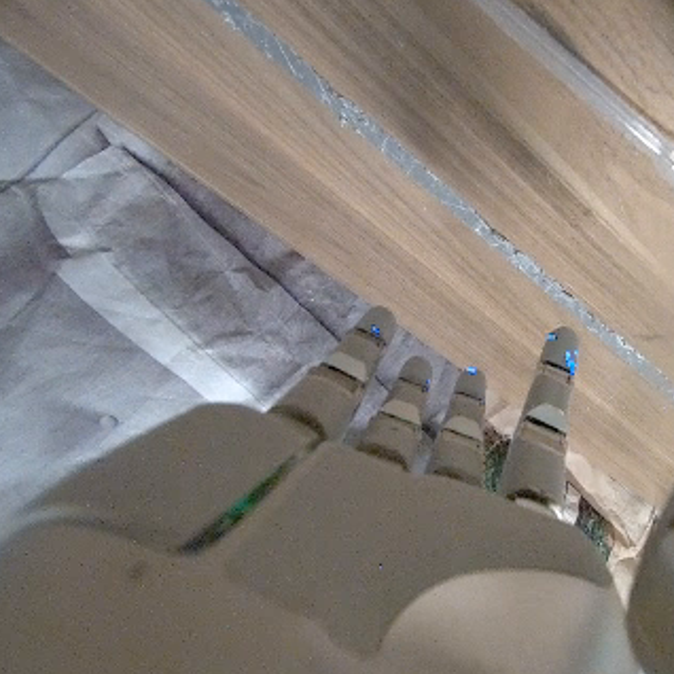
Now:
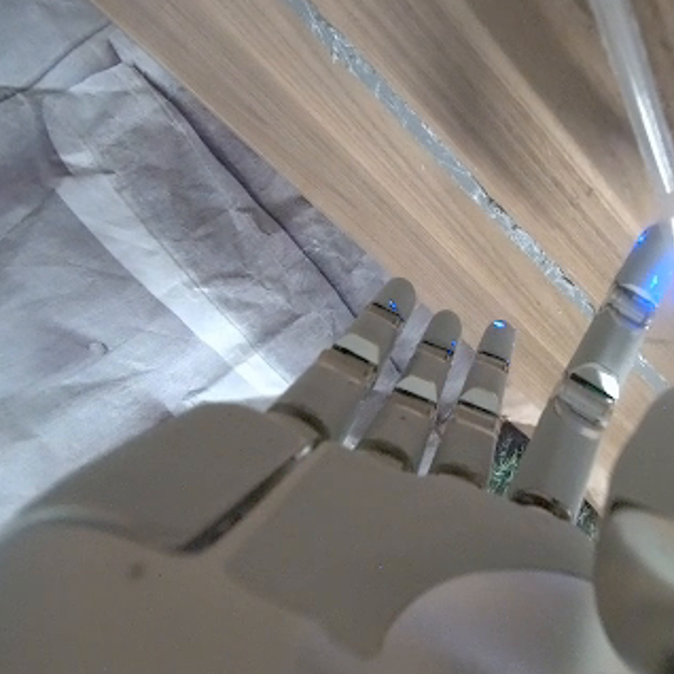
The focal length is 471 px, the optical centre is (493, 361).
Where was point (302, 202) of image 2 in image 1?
[294, 256]
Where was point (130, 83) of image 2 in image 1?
[120, 164]
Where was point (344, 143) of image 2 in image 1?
[344, 195]
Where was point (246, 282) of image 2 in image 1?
[248, 339]
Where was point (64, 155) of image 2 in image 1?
[62, 239]
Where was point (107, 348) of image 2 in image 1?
[117, 420]
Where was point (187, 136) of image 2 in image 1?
[179, 207]
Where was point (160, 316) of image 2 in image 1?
[166, 382]
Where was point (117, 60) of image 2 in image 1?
[106, 144]
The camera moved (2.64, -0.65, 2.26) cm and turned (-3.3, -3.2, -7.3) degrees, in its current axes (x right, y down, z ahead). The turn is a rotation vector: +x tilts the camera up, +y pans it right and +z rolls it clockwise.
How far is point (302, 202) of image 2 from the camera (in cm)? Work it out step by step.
Match in image 1: (294, 256)
Lens distortion: small, but non-square pixels can throw off triangulation
Estimated depth ≈ 45.7 cm
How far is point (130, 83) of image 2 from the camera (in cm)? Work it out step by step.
Match in image 1: (120, 164)
Lens distortion: small, but non-square pixels can throw off triangulation
Estimated depth ≈ 39.6 cm
